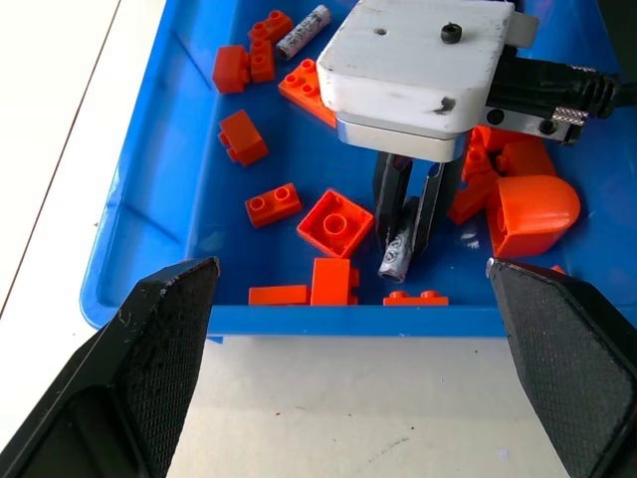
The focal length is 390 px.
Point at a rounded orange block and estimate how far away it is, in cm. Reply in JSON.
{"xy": [531, 209], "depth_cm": 17.0}
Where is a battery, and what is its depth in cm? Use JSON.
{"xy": [315, 22], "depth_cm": 26.3}
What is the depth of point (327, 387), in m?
0.19
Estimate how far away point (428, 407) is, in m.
0.17
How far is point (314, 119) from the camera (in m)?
0.24
